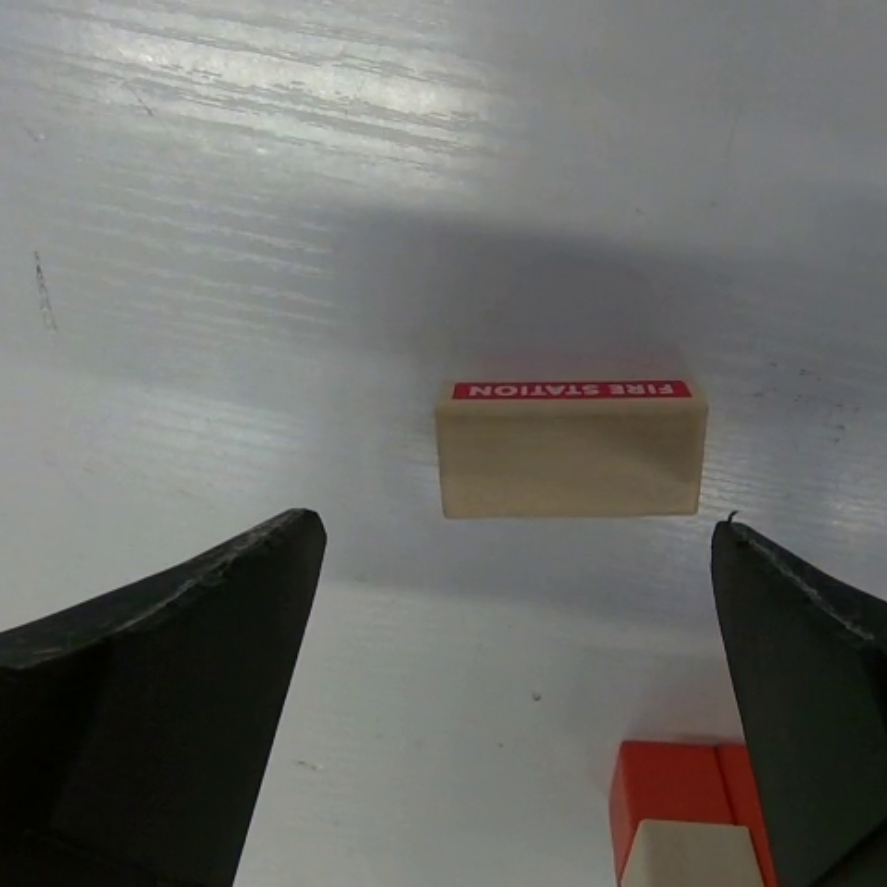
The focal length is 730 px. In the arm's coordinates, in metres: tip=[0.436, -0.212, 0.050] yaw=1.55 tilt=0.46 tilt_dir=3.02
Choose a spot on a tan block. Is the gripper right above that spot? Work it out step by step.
Tan block: pixel (527, 448)
Spot straight below the gripper: (511, 494)
Error right in the picture: about 0.003 m
Error up in the picture: about 0.012 m
Picture right, in the arm's axes = (cos(yaw), sin(yaw)) = (cos(1.55), sin(1.55)) = (0.021, 1.000)
Picture up, in the arm's axes = (-sin(yaw), cos(yaw)) = (-1.000, 0.021)
Move = error right * picture right + error up * picture up = 0.003 * (0.021, 1.000) + 0.012 * (-1.000, 0.021) = (-0.012, 0.003) m
Target = tip + move = (0.436, -0.212) + (-0.012, 0.003) = (0.424, -0.209) m
Length of the move = sqrt((-0.012)^2 + 0.003^2) = 0.012 m
Lined up (within 0.02 m)? 0.012 < 0.02, so yes
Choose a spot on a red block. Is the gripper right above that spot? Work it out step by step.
Red block: pixel (666, 780)
Spot straight below the gripper: (511, 494)
Error right in the picture: about 0.043 m
Error up in the picture: about -0.097 m
Picture right, in the arm's axes = (cos(yaw), sin(yaw)) = (cos(1.55), sin(1.55)) = (0.021, 1.000)
Picture up, in the arm's axes = (-sin(yaw), cos(yaw)) = (-1.000, 0.021)
Move = error right * picture right + error up * picture up = 0.043 * (0.021, 1.000) + (-0.097) * (-1.000, 0.021) = (0.098, 0.041) m
Target = tip + move = (0.436, -0.212) + (0.098, 0.041) = (0.534, -0.171) m
Length of the move = sqrt(0.098^2 + 0.041^2) = 0.106 m
Lined up (within 0.02 m)? 0.106 >= 0.02, so no
